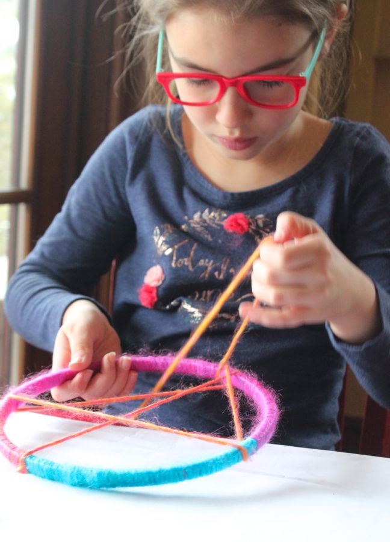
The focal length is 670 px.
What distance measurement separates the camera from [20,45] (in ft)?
4.25

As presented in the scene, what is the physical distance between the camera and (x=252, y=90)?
770 millimetres

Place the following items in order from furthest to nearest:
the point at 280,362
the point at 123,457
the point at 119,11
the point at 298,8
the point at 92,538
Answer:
the point at 119,11, the point at 280,362, the point at 298,8, the point at 123,457, the point at 92,538

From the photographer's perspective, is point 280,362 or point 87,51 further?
point 87,51

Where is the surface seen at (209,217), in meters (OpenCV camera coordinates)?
(0.02, -0.07, 0.92)

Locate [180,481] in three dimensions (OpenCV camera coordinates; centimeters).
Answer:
(-1, 16, 52)

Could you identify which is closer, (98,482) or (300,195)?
(98,482)

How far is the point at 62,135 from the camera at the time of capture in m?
1.38

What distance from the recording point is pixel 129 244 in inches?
40.7

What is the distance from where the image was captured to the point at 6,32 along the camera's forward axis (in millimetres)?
1266

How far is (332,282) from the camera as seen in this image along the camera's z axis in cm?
61

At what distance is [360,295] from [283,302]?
0.12 metres

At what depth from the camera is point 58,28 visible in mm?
1316

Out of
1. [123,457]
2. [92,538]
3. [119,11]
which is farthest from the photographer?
[119,11]

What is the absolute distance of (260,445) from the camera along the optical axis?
1.84ft

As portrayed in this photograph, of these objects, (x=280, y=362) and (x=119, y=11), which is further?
(x=119, y=11)

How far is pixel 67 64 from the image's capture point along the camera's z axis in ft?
4.46

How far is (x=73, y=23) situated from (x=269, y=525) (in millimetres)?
1137

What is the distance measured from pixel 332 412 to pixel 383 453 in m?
0.08

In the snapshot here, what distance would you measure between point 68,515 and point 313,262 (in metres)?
0.29

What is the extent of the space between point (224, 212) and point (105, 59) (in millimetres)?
653

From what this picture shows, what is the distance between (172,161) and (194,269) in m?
0.18

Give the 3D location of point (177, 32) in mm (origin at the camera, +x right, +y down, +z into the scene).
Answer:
(-21, -279, 790)
